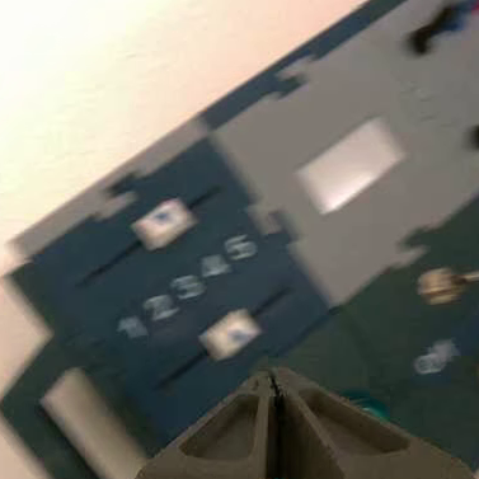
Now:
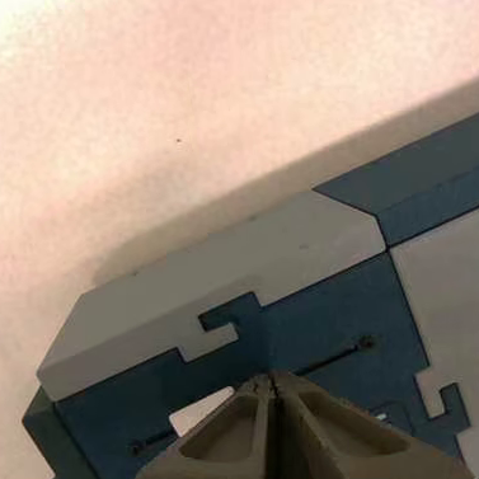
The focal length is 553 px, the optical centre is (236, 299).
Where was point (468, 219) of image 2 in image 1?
[250, 110]
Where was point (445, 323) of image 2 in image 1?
[258, 172]
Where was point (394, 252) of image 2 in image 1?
[213, 134]
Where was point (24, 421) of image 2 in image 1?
[7, 277]
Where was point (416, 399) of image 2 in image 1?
[253, 223]
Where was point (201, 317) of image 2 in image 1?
[104, 191]
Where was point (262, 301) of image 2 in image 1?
[142, 175]
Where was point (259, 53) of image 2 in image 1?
[129, 92]
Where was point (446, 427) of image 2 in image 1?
[282, 240]
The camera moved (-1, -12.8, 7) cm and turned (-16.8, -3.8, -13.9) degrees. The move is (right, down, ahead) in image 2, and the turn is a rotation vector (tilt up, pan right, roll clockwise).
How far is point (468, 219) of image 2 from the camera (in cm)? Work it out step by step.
Same point in image 1: (250, 110)
Lens distortion: small
Without the rotation = (250, 110) rotated by (16.8, 3.8, 13.9) degrees = (367, -82)
Parallax in y = -82 - 219 = -301 px
Pixels from centre = -82 - 299 = -381 px
Depth = (focal length * move down - pixels from centre * move ahead) / parallax = (553 * (-12.8) - (-381) * 7) / (-301) = (-7078.4 - (-2667)) / (-301) = -4411.4 / (-301) = 14.7 cm
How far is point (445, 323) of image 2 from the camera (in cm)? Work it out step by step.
Same point in image 1: (258, 172)
Lens distortion: small
Without the rotation = (258, 172) rotated by (16.8, 3.8, 13.9) degrees = (355, -1)
Parallax in y = -1 - 323 = -324 px
Pixels from centre = -1 - 299 = -300 px
Depth = (focal length * move down - pixels from centre * move ahead) / parallax = (553 * (-12.8) - (-300) * 7) / (-324) = (-7078.4 - (-2100)) / (-324) = -4978.4 / (-324) = 15.4 cm
